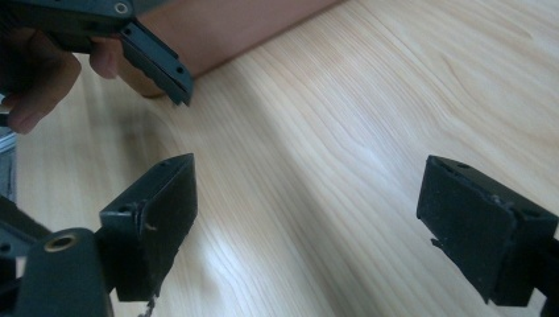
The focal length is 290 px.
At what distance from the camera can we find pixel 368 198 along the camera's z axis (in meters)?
0.18

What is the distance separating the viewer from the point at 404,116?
0.20 m

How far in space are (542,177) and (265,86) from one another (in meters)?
0.19

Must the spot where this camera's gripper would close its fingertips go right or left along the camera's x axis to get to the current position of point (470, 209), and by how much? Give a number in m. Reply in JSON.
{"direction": "right", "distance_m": 0.041}

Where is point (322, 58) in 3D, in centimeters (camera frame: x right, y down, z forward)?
(3.6, -8.4, 24.1)

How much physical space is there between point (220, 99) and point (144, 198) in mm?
184

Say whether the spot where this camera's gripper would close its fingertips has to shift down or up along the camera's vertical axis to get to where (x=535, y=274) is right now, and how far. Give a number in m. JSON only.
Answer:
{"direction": "down", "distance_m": 0.020}

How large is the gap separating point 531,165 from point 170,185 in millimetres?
201

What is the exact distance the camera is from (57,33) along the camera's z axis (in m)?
0.14

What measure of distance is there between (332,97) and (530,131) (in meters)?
0.13

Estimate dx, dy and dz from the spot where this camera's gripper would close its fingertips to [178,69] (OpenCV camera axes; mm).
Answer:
(-56, -49, 23)

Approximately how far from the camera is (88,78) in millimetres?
288

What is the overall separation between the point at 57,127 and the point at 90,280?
0.28 metres

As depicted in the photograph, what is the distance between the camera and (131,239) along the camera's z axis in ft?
0.21

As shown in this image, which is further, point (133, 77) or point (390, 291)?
point (133, 77)

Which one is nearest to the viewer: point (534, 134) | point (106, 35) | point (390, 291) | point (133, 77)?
point (106, 35)

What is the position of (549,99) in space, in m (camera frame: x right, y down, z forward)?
(0.176, -0.038, 0.186)

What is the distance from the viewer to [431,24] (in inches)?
9.29

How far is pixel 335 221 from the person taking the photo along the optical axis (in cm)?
17.6

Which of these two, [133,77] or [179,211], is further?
[133,77]

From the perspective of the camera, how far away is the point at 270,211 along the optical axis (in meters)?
0.19

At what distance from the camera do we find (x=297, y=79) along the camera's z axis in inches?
9.25

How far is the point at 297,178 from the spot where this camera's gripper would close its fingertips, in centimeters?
8.2

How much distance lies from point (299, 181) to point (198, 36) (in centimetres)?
14.0

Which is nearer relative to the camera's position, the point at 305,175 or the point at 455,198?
the point at 455,198

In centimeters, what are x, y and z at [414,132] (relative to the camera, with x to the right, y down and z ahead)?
(9.2, -1.7, 19.3)

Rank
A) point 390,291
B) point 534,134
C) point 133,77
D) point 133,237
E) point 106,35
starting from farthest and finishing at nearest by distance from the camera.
point 133,77 > point 534,134 > point 390,291 > point 106,35 > point 133,237
